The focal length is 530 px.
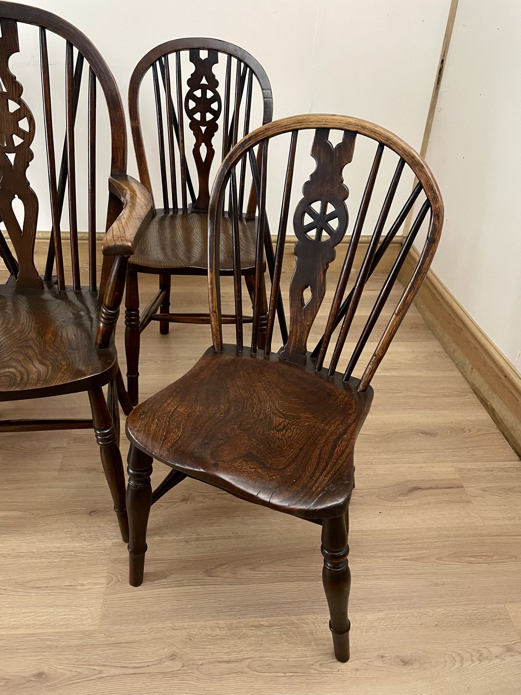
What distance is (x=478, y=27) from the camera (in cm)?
179

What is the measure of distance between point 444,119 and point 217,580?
71.9 inches

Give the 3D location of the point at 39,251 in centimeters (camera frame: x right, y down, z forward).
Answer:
(-93, -41, 223)

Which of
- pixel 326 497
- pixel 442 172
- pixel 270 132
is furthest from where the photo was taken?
pixel 442 172

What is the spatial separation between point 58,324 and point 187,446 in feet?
1.54

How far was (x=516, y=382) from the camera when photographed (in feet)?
5.11

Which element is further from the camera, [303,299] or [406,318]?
[406,318]

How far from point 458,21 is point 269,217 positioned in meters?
0.99

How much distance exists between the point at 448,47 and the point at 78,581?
7.03 ft

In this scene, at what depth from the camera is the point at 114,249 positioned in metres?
0.90

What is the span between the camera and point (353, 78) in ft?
6.61

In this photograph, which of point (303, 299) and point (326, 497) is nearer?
point (326, 497)

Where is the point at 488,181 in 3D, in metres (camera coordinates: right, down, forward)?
(0.75, -0.55, 1.75)

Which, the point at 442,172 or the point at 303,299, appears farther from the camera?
the point at 442,172

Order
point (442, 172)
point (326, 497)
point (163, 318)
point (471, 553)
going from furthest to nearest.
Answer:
point (442, 172) → point (163, 318) → point (471, 553) → point (326, 497)

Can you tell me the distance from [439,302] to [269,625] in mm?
1380

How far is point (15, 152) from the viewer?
123 centimetres

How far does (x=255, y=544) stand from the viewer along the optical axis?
1.26 m

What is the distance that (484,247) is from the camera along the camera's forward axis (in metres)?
1.78

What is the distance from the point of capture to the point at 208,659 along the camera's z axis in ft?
3.41

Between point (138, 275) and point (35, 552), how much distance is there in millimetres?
1371

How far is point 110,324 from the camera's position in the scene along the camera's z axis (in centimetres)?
105

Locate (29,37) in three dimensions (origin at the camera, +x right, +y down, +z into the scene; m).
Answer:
(-0.79, -1.06, 1.80)
